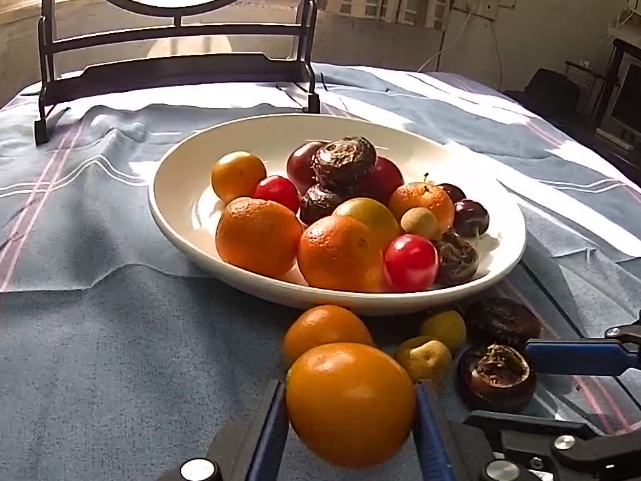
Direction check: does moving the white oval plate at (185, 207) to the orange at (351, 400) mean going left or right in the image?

Right.

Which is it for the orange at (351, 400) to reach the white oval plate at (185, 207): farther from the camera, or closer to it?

Farther.

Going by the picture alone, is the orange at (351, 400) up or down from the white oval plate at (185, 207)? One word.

Down.

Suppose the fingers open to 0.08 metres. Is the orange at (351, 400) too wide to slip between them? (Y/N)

N.

